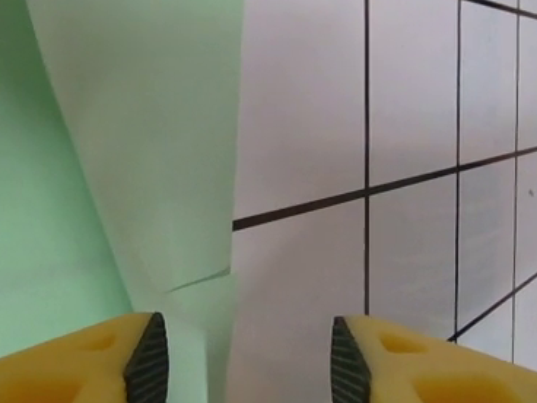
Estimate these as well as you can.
Identify whether the sheet seen at (114, 113) is left or right of the gripper in the image. Reply in plain English. To line up with the sheet seen at (114, 113), the gripper must shift left.
how far do I still have to push forward to be even with the sheet seen at (114, 113)
Give it in cm. Reply in plain English. The sheet seen at (114, 113) lies ahead of the gripper tips, along the gripper axis, by 8.0 cm.
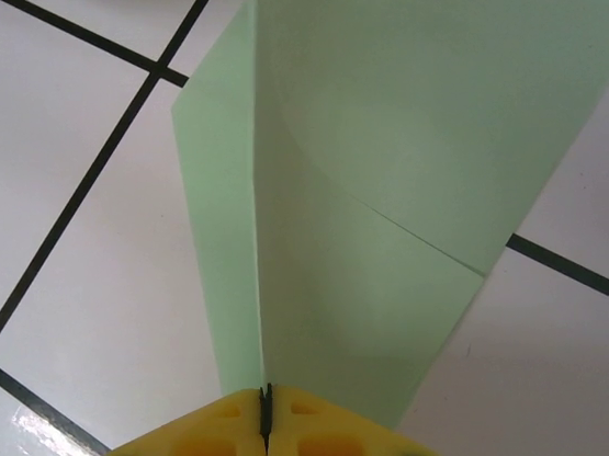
Identify whether the sheet seen at (379, 163) is left or right of the gripper in the image. Reply in plain English. To line up with the sheet seen at (379, 163), the gripper must shift right.
how far do I still have to push forward to be even with the sheet seen at (379, 163)
Give it in cm. Reply in plain English. The sheet seen at (379, 163) lies ahead of the gripper tips, along the gripper axis, by 4.6 cm.
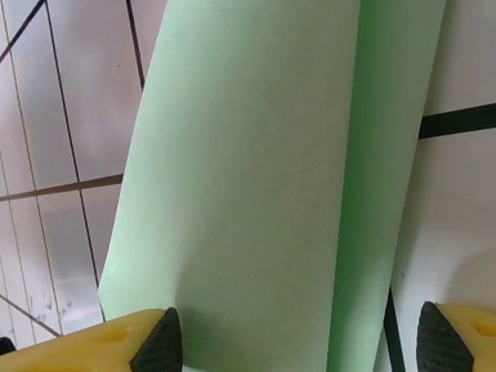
how far do I still have to push forward to be even with the folded paper seen at (277, 115)
Give it in cm. Reply in plain English. The folded paper seen at (277, 115) lies ahead of the gripper tips, along the gripper axis, by 2.5 cm.
